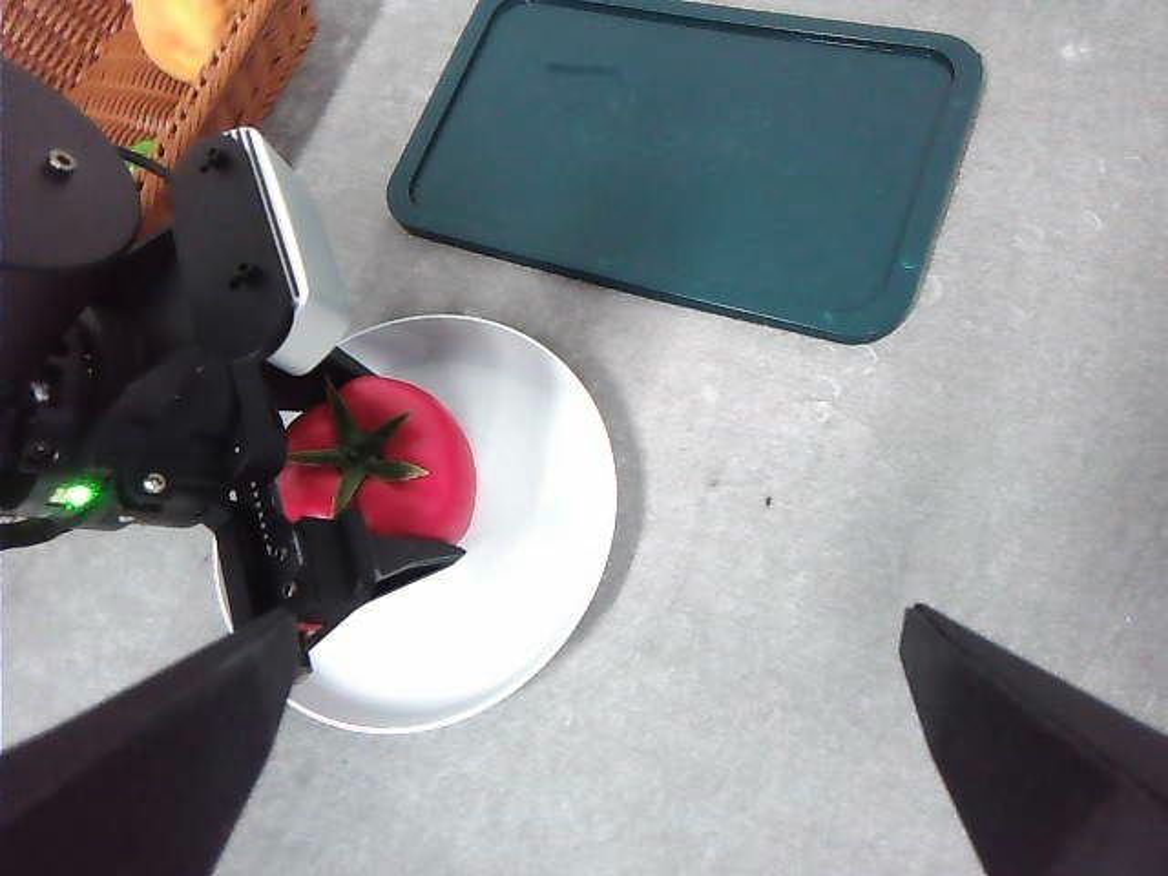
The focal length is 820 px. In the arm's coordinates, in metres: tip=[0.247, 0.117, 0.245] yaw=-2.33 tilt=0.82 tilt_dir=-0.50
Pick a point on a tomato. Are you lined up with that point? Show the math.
Tomato: at (378, 458)
Where the gripper would land, going straight down: (748, 733)
Gap right in the picture ≈ -0.112 m
Gap up in the picture ≈ 0.085 m
Picture right, in the arm's axes = (cos(yaw), sin(yaw)) = (cos(-2.33), sin(-2.33)) = (-0.688, -0.725)
Picture up, in the arm's axes = (-sin(yaw), cos(yaw)) = (0.725, -0.688)
Move = gap right × picture right + gap up × picture up = -0.112 × (-0.688, -0.725) + 0.085 × (0.725, -0.688) = (0.139, 0.023) m
New position = tip + move = (0.247, 0.117) + (0.139, 0.023) = (0.386, 0.140) m
Distance to move = √(0.139² + 0.023²) = 0.141 m
Lined up (within 0.02 m)? 0.141 ≥ 0.02, so no
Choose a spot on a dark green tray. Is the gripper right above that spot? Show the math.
Dark green tray: at (694, 154)
Where the gripper would land, going straight down: (748, 733)
Gap right in the picture ≈ -0.006 m
Gap up in the picture ≈ 0.271 m
Picture right, in the arm's axes = (cos(yaw), sin(yaw)) = (cos(-2.33), sin(-2.33)) = (-0.688, -0.725)
Picture up, in the arm's axes = (-sin(yaw), cos(yaw)) = (0.725, -0.688)
Move = gap right × picture right + gap up × picture up = -0.006 × (-0.688, -0.725) + 0.271 × (0.725, -0.688) = (0.201, -0.182) m
New position = tip + move = (0.247, 0.117) + (0.201, -0.182) = (0.448, -0.065) m
Distance to move = √(0.201² + (-0.182)²) = 0.271 m
Lined up (within 0.02 m)? 0.271 ≥ 0.02, so no
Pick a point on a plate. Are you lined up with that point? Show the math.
Plate: at (531, 550)
Where the gripper would land, going straight down: (748, 733)
Gap right in the picture ≈ -0.086 m
Gap up in the picture ≈ 0.075 m
Picture right, in the arm's axes = (cos(yaw), sin(yaw)) = (cos(-2.33), sin(-2.33)) = (-0.688, -0.725)
Picture up, in the arm's axes = (-sin(yaw), cos(yaw)) = (0.725, -0.688)
Move = gap right × picture right + gap up × picture up = -0.086 × (-0.688, -0.725) + 0.075 × (0.725, -0.688) = (0.114, 0.011) m
New position = tip + move = (0.247, 0.117) + (0.114, 0.011) = (0.361, 0.128) m
Distance to move = √(0.114² + 0.011²) = 0.115 m
Lined up (within 0.02 m)? 0.115 ≥ 0.02, so no
